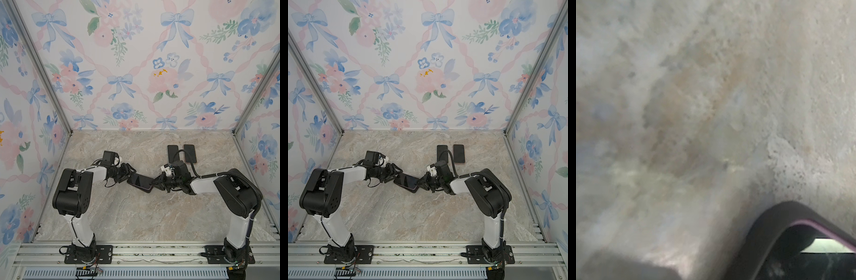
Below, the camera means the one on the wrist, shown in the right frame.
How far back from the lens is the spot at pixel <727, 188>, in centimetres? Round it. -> Approx. 10 cm
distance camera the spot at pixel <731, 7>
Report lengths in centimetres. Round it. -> Approx. 9 cm
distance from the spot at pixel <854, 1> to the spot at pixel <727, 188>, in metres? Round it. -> Approx. 0.08 m
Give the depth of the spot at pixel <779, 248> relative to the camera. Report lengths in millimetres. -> Approx. 105 mm
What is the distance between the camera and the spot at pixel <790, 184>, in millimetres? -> Approx. 118 mm
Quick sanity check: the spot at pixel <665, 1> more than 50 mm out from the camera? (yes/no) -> Yes
